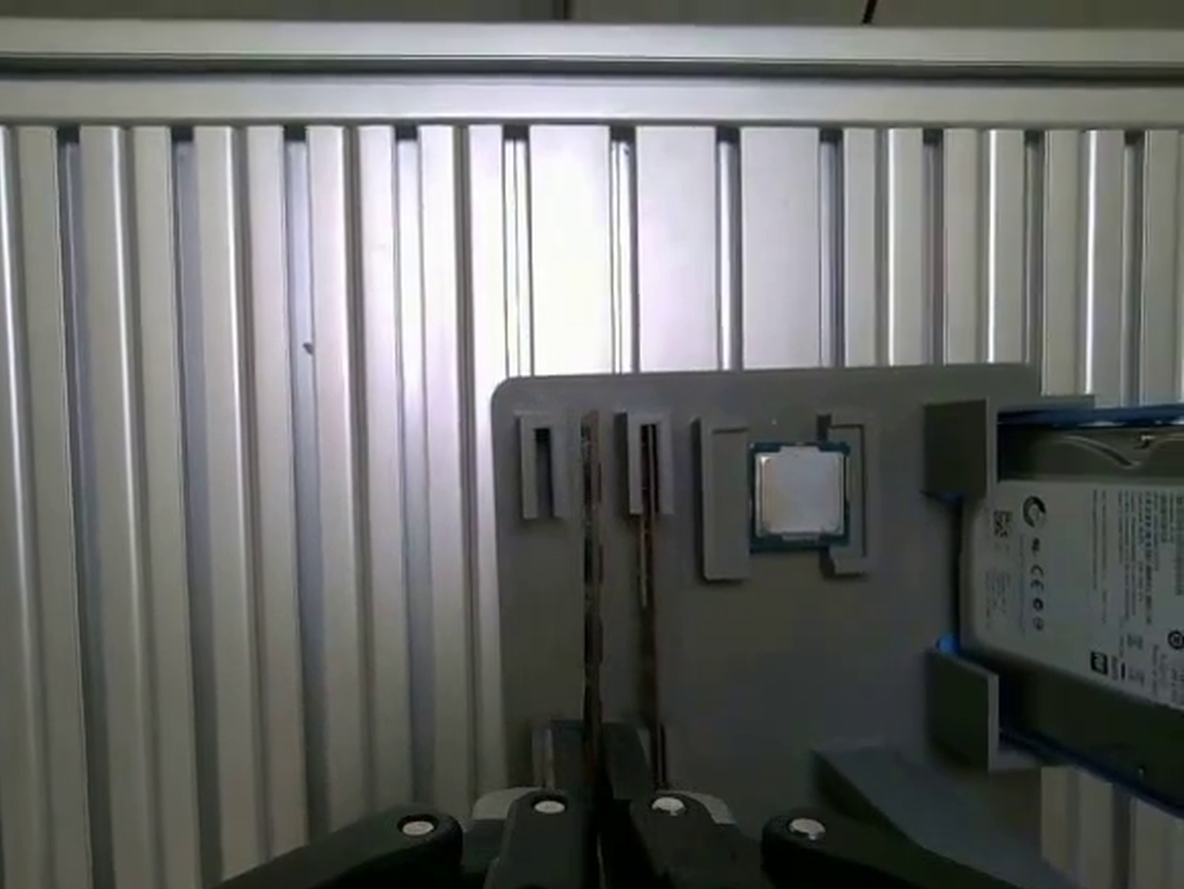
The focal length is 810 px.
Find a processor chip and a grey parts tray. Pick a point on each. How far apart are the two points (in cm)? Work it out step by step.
Processor chip: at (801, 478), depth: about 28.2 cm
Grey parts tray: at (791, 651), depth: about 29.7 cm
Difference across the image: about 6.4 cm
Depth difference = 29.7 - 28.2 = 1.5 cm
Total distance = sqrt(difference across the image^2 + depth difference^2) = sqrt(6.4^2 + 1.5^2) = 6.6 cm
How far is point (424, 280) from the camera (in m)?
0.292
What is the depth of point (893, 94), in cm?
29.8
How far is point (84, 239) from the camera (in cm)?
28.6
